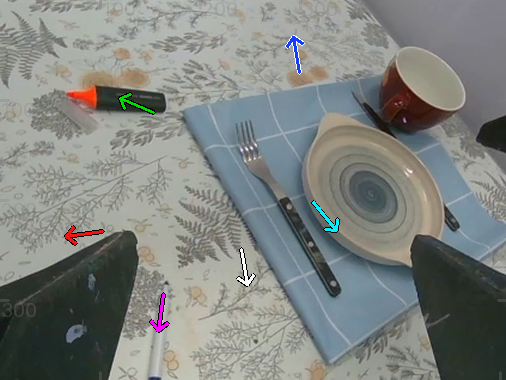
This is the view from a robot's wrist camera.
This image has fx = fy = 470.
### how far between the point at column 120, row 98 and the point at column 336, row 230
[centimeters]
26

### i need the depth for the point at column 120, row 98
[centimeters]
50

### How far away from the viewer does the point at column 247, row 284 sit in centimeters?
45

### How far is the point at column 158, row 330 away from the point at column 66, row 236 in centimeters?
12

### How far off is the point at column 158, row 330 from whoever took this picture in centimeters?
39

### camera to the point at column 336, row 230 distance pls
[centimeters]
49

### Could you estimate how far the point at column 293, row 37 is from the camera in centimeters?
68

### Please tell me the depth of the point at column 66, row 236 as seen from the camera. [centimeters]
42

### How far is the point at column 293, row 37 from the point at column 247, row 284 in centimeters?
40

